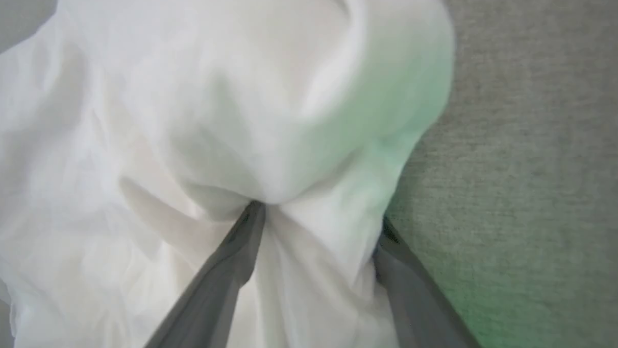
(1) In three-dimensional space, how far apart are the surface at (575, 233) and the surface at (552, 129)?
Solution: 1 inch
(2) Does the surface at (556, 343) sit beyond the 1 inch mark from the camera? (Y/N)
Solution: Y
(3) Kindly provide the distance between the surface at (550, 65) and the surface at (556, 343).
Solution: 3 inches
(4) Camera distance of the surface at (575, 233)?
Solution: 2 inches
